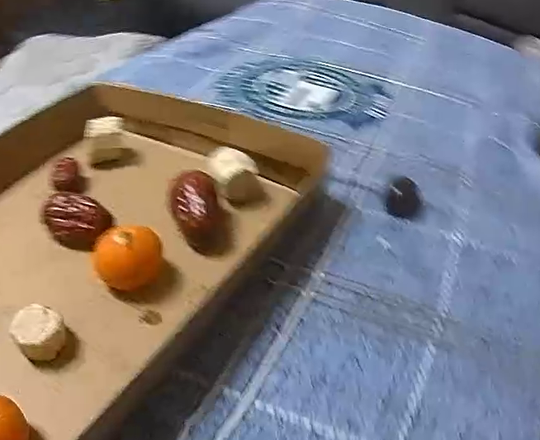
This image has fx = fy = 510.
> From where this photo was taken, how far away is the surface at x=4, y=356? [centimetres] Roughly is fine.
21 cm
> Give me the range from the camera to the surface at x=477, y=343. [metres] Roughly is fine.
0.24 m
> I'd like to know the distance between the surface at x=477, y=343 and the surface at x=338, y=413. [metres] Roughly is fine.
0.09 m
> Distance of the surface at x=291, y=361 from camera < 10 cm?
nope
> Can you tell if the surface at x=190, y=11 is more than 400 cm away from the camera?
nope
